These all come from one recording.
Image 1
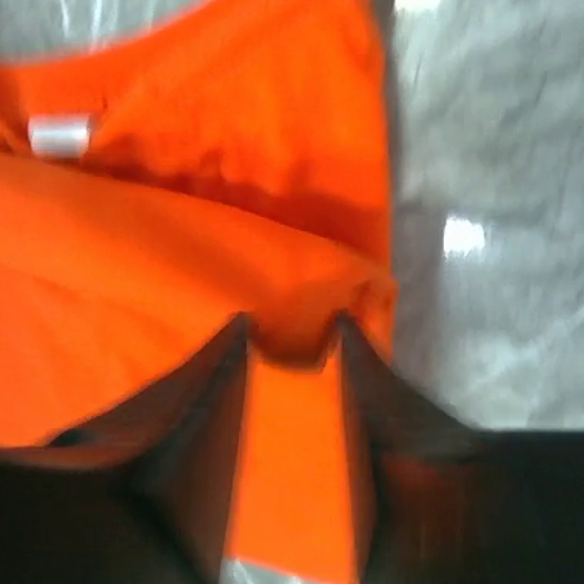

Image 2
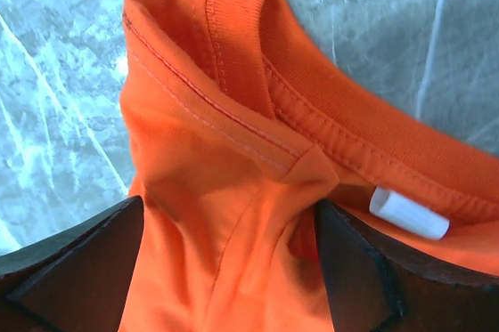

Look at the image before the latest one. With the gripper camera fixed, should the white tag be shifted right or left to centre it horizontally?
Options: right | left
right
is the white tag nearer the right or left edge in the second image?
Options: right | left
right
